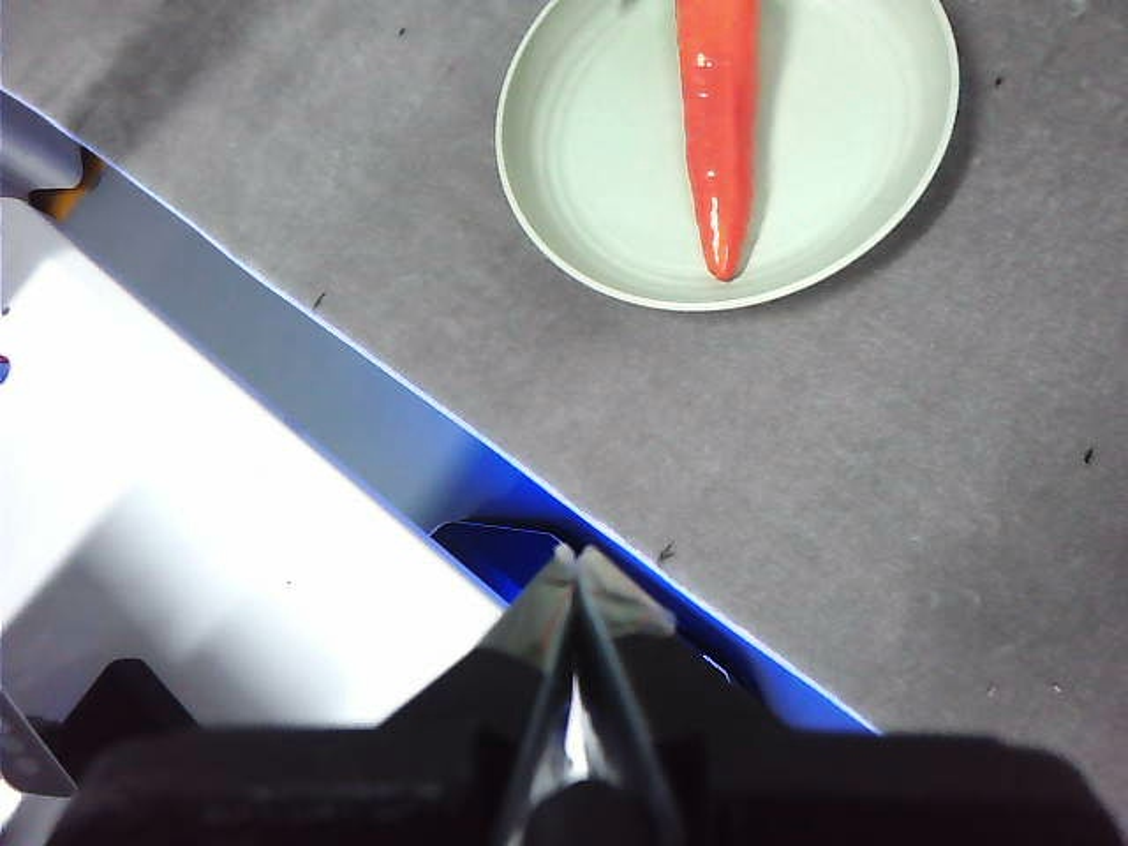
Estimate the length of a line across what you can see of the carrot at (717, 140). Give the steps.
Actual span ≈ 2.9 cm
Edge pixels: (686, 140), (753, 140)
Span in pixels = 753 - 686 = 67 px
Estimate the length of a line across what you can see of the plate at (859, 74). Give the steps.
Actual span ≈ 19.1 cm
Edge pixels: (497, 155), (942, 155)
Span in pixels = 942 - 497 = 445 px
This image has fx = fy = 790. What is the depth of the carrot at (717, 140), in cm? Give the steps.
Distance = focal length · actual span / span in pixels = 790 · 2.9 / 67 = 34.2 cm
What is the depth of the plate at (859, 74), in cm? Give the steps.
Distance = focal length · actual span / span in pixels = 790 · 19.1 / 445 = 33.9 cm
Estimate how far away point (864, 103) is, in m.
0.353
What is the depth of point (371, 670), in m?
0.351
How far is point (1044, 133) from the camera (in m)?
0.333
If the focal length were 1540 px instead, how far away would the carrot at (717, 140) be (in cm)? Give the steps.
Distance = focal length · actual span / span in pixels = 1540 · 2.9 / 67 = 66.7 cm
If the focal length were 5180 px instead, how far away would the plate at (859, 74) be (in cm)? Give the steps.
Distance = focal length · actual span / span in pixels = 5180 · 19.1 / 445 = 222.3 cm
